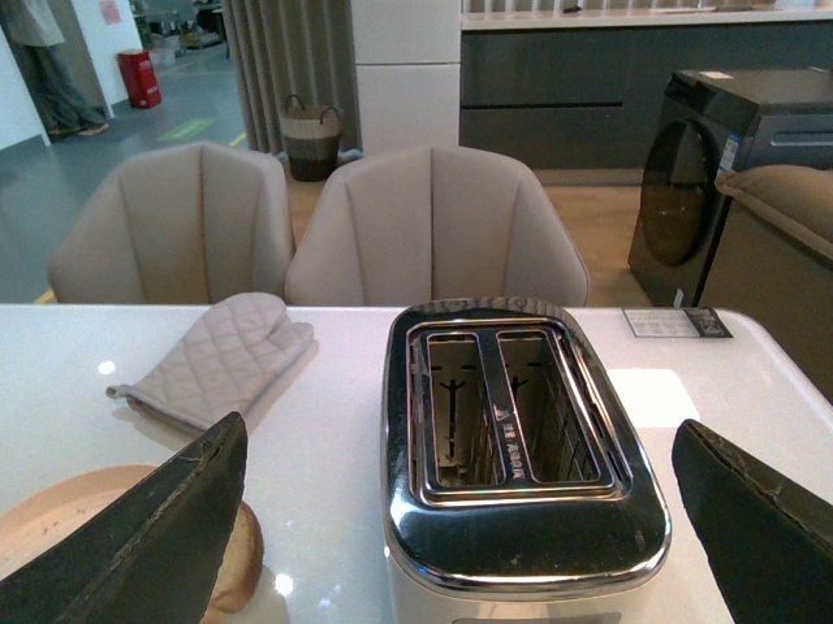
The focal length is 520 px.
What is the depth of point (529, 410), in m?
0.427
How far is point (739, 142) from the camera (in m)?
1.569
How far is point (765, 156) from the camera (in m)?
1.566
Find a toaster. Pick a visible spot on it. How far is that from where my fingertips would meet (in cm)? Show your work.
Where the fingertips would meet: pixel (457, 434), depth ≈ 10.0 cm
Toaster: pixel (521, 520), depth ≈ 26.3 cm
Forward = object depth − fingertip depth = 26.3 − 10.0 = 16.3 cm
Right of the fingertips ≈ 4.5 cm
Down from the fingertips ≈ 8.1 cm
Total distance = √(forward² + right² + down²) = √(16.3² + 4.5² + 8.1²) = 18.7 cm
